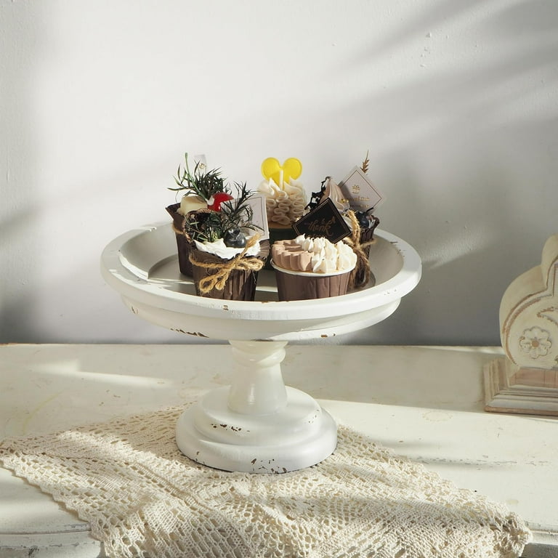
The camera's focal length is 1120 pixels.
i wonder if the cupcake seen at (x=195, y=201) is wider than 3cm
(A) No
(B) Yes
B
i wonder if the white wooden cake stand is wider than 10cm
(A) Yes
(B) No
A
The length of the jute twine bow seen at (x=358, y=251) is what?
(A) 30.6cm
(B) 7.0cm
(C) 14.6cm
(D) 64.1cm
B
